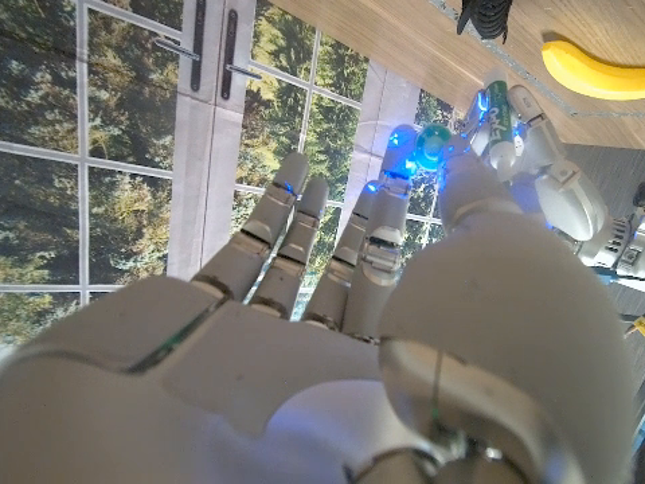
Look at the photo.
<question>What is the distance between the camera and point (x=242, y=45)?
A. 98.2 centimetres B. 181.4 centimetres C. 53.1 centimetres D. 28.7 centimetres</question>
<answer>C.</answer>
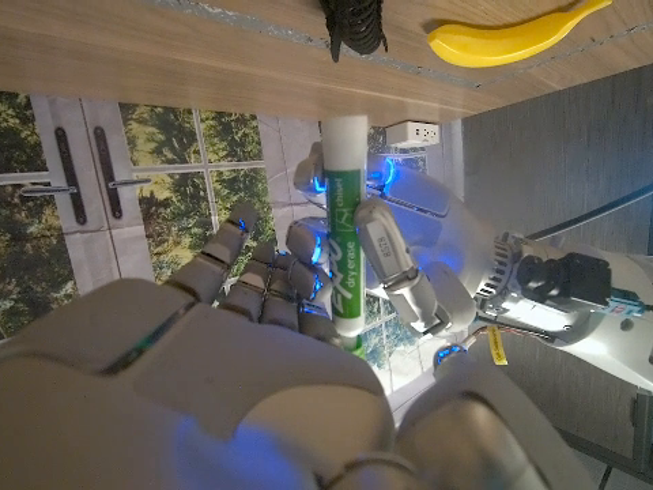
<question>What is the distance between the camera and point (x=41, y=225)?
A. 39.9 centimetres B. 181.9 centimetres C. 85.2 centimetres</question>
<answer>A.</answer>
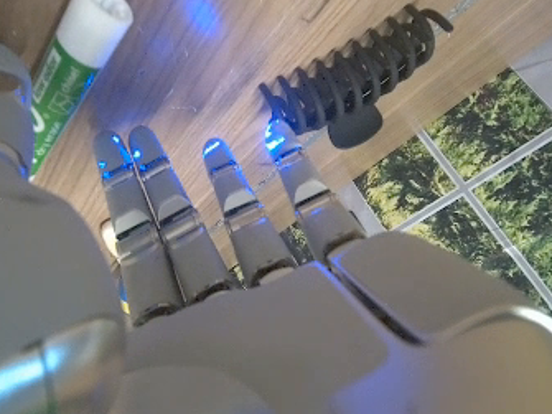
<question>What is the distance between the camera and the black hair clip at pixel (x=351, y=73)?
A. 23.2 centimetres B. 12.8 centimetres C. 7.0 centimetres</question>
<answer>A.</answer>
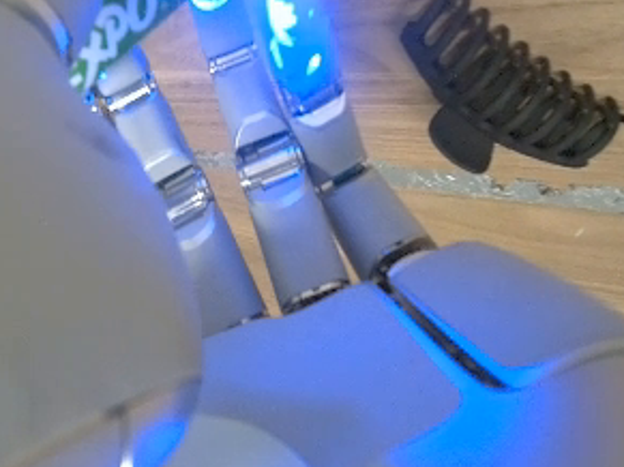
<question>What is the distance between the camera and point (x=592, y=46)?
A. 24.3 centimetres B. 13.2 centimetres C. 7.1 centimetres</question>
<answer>A.</answer>
